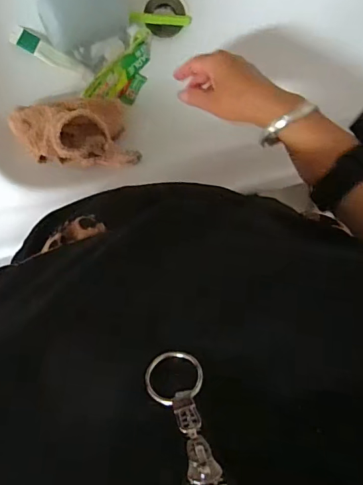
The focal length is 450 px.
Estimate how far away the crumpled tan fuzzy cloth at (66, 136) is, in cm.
55.8
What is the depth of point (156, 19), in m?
0.630
